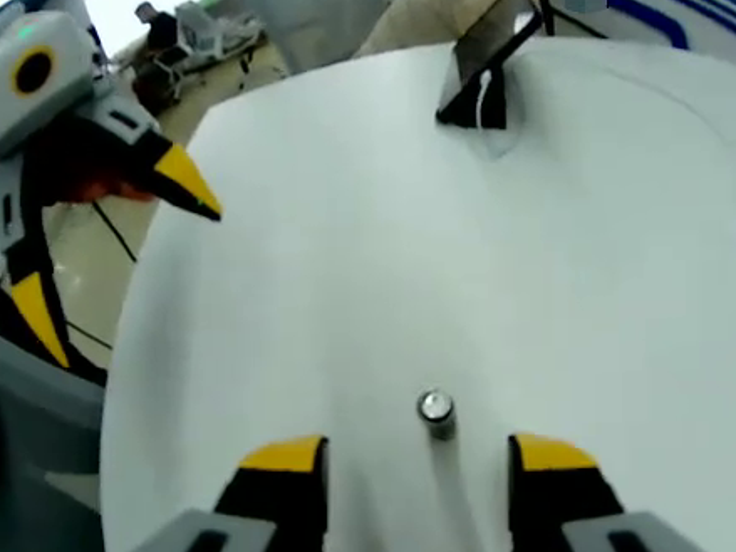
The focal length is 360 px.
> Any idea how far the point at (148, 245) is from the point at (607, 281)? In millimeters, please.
425 millimeters
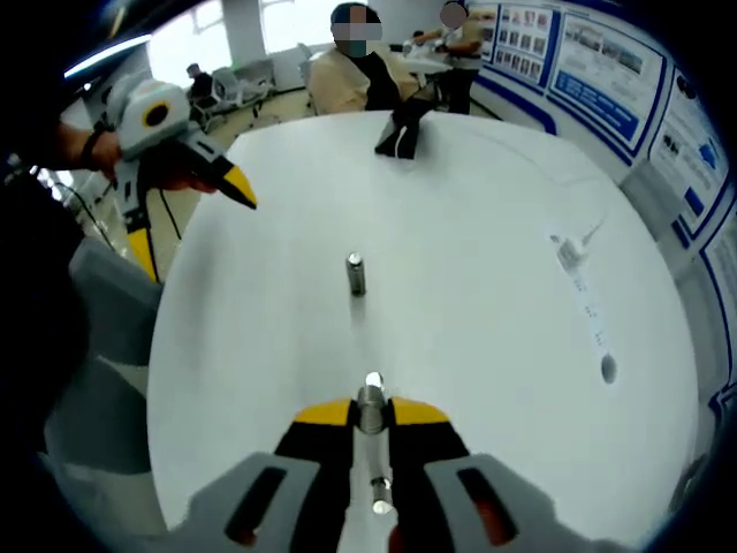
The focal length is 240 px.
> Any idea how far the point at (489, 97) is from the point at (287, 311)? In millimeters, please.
3625 millimeters
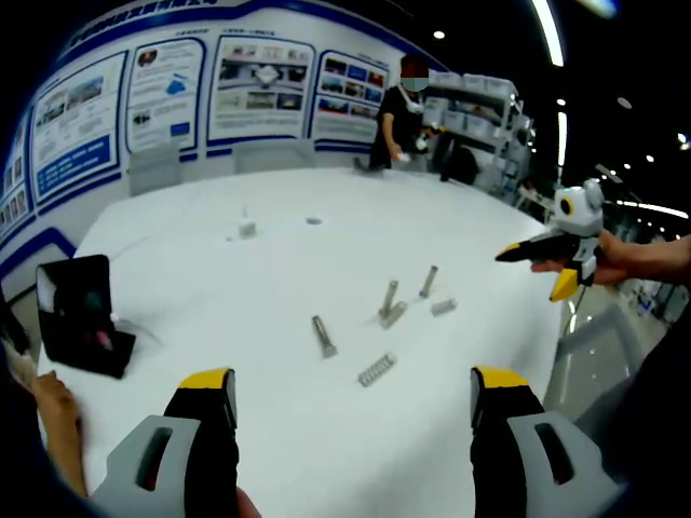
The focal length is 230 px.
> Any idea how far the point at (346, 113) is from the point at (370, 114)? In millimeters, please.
365 millimeters
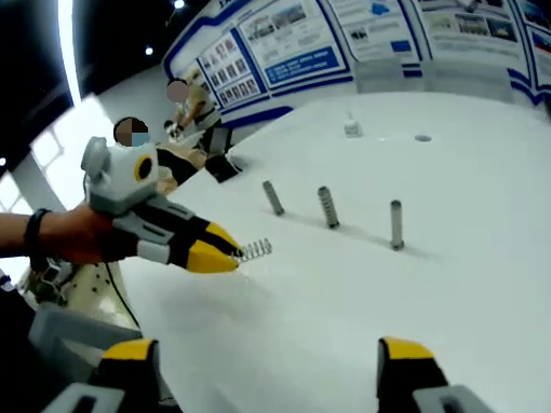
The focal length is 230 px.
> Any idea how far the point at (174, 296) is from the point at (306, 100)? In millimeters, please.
2658 millimeters
